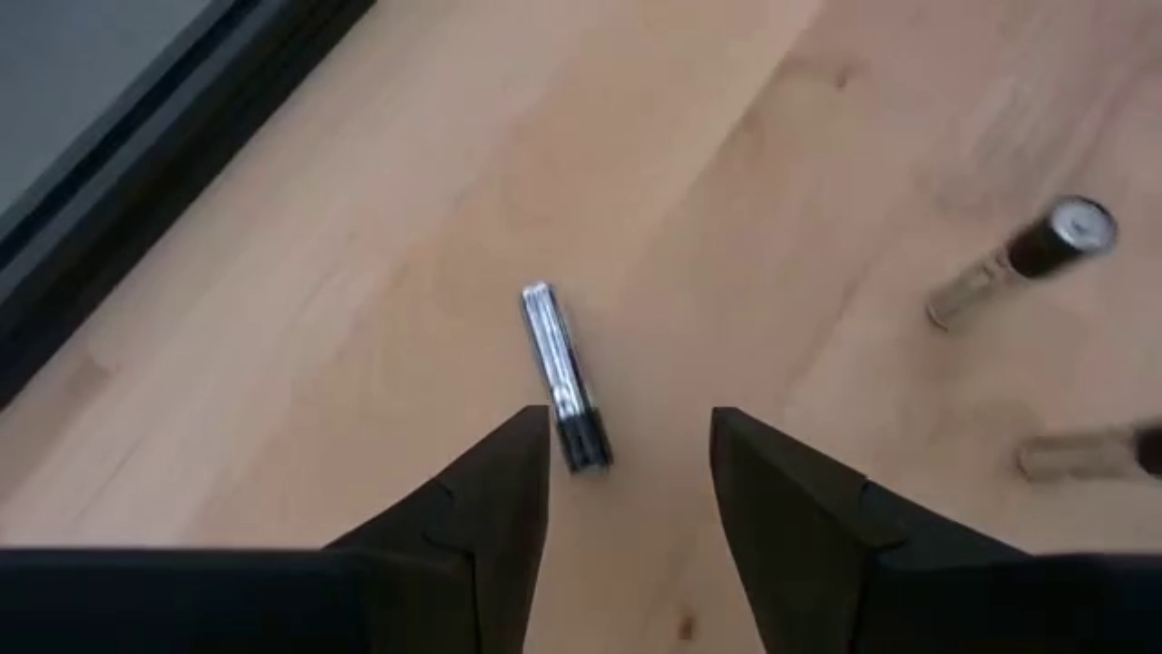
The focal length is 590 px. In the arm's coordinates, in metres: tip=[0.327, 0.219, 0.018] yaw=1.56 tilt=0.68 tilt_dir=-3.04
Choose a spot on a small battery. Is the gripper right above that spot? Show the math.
Small battery: at (1072, 235)
Spot straight below the gripper: (641, 451)
Error right in the picture ~ 0.069 m
Error up in the picture ~ 0.027 m
Picture right, in the arm's axes = (cos(yaw), sin(yaw)) = (cos(1.56), sin(1.56)) = (0.011, 1.000)
Picture up, in the arm's axes = (-sin(yaw), cos(yaw)) = (-1.000, 0.011)
Move = error right * picture right + error up * picture up = 0.069 * (0.011, 1.000) + 0.027 * (-1.000, 0.011) = (-0.026, 0.069) m
Target = tip + move = (0.327, 0.219) + (-0.026, 0.069) = (0.301, 0.288) m
Distance to move = sqrt((-0.026)**2 + 0.069**2) = 0.074 m
Lined up (within 0.02 m)? 0.074 >= 0.02, so no
